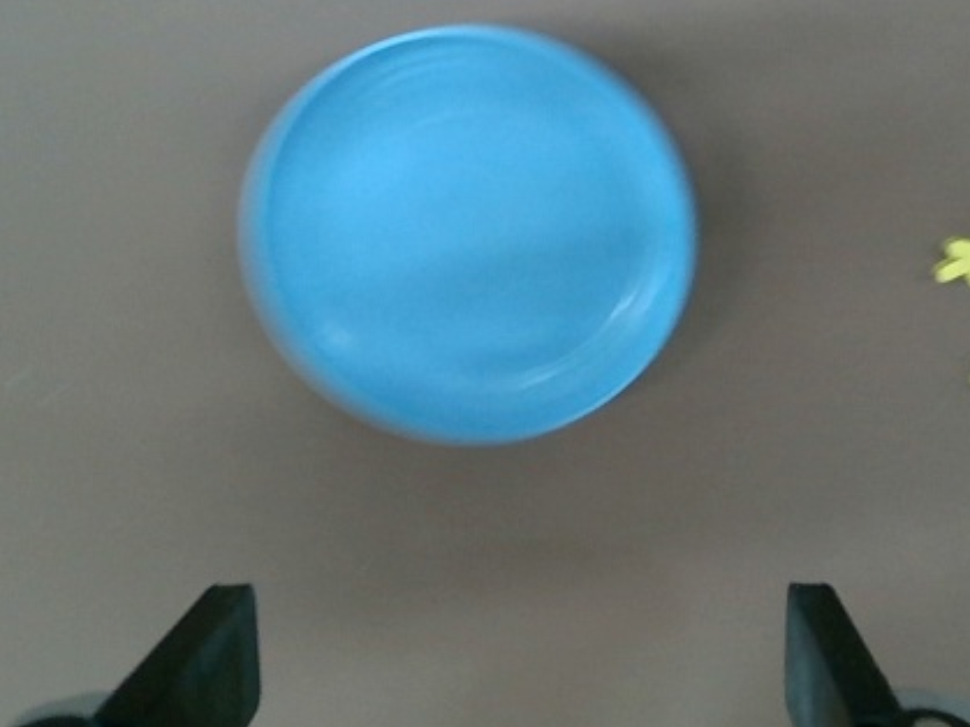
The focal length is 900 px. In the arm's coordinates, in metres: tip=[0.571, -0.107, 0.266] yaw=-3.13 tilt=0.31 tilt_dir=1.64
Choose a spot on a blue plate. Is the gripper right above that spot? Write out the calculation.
Blue plate: pixel (468, 221)
Going straight down, the gripper lands at: (544, 173)
Error right in the picture ≈ -0.035 m
Error up in the picture ≈ -0.022 m
Picture right, in the arm's axes = (cos(yaw), sin(yaw)) = (cos(-3.13), sin(-3.13)) = (-1.000, -0.012)
Picture up, in the arm's axes = (-sin(yaw), cos(yaw)) = (0.012, -1.000)
Move = error right × picture right + error up × picture up = -0.035 × (-1.000, -0.012) + (-0.022) × (0.012, -1.000) = (0.035, 0.022) m
Target = tip + move = (0.571, -0.107) + (0.035, 0.022) = (0.606, -0.085) m
Length of the move = √(0.035² + 0.022²) = 0.041 m
Lined up (within 0.02 m)? 0.041 ≥ 0.02, so no
